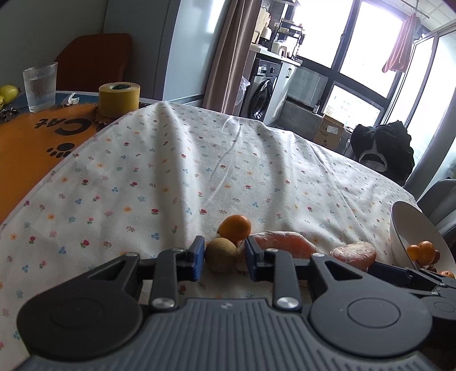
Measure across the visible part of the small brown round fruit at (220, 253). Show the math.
True size ≈ 2.8 cm
Opposite edges: (219, 273), (222, 237)
Apparent size = √((222 − 219)² + (273 − 237)²) = 36 px
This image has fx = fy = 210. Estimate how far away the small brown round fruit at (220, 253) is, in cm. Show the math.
Distance = focal length × true size ÷ apparent size = 210 × 2.8 ÷ 36 = 16.3 cm
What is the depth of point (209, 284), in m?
0.149
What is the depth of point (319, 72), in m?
2.205
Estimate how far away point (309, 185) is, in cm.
30.0
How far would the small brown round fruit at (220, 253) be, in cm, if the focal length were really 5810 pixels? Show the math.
Distance = focal length × true size ÷ apparent size = 5810 × 2.8 ÷ 36 = 451.9 cm
